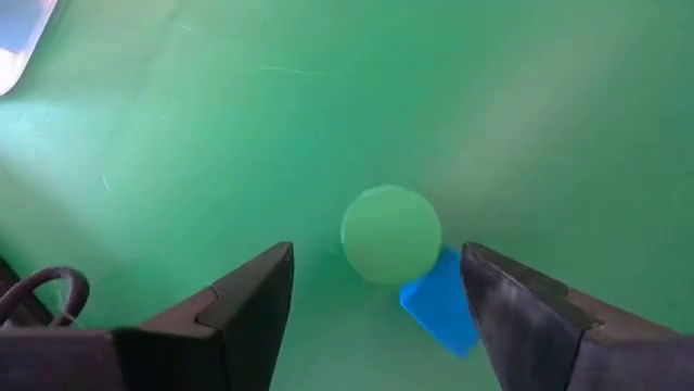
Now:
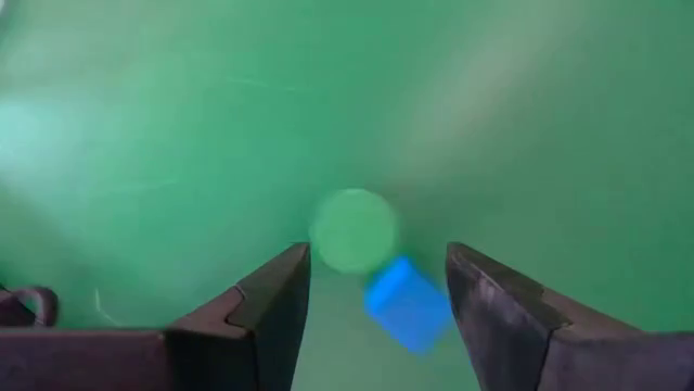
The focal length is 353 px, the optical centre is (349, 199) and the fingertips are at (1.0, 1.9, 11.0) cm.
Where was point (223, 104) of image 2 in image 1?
[254, 93]
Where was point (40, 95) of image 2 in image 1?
[74, 91]
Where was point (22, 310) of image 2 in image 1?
[34, 300]
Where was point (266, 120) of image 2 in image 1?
[297, 108]
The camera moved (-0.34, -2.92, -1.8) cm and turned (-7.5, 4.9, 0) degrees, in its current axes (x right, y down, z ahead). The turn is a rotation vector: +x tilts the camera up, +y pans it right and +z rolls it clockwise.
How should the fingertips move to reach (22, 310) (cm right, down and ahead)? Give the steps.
Same point in image 1: (34, 300)
Lens distortion: small
Corrected for the turn = (34, 300) rotated by (7.5, -4.9, 0) degrees = (-14, 258)
Disparity in y = 258 - 310 = -52 px
Pixels from centre = 258 - 199 = 59 px
Depth = (focal length · move down - pixels from centre · move ahead) / disparity = (353 · (-2.92) - 59 · (-1.8)) / (-52) = (-1030.76 - (-106.2)) / (-52) = -924.56 / (-52) = 17.8 cm
Right of the camera ≈ -16.7 cm
Down from the camera ≈ 5.7 cm
Offset = (right, down, depth) - fingertips = (-16.7, 5.7, 17.8) - (1.0, 1.9, 11.0) = (-17.7, 3.8, 6.8) cm
Between the fingers? no
